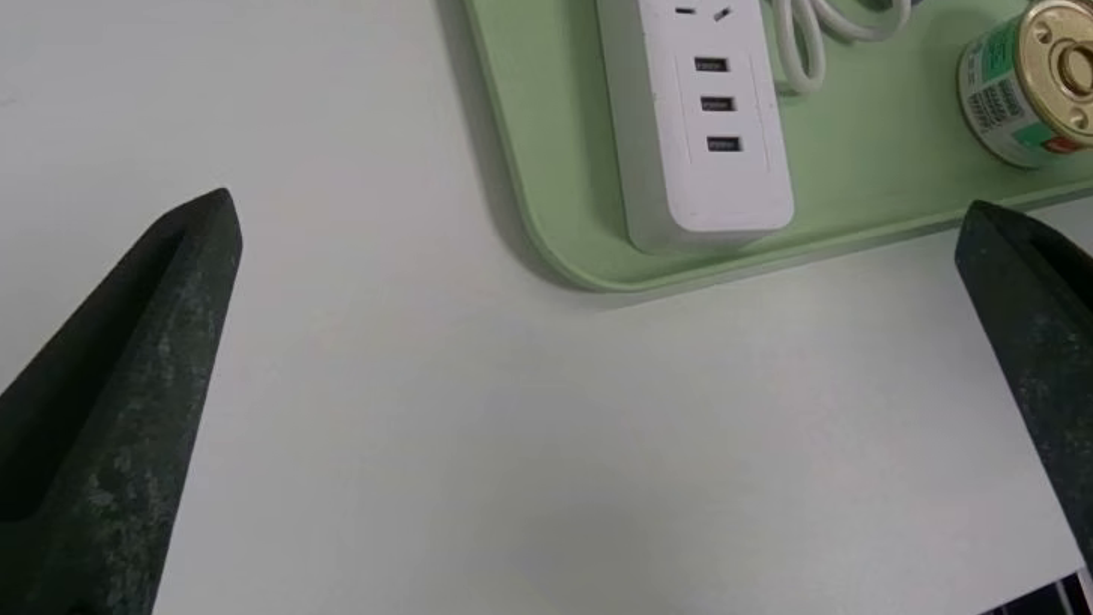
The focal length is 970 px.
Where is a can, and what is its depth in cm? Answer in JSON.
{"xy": [1053, 72], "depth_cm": 37.4}
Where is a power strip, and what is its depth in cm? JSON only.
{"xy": [678, 5], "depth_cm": 32.4}
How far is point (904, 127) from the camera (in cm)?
38.6
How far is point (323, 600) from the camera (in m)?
0.28
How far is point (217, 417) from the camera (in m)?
0.28
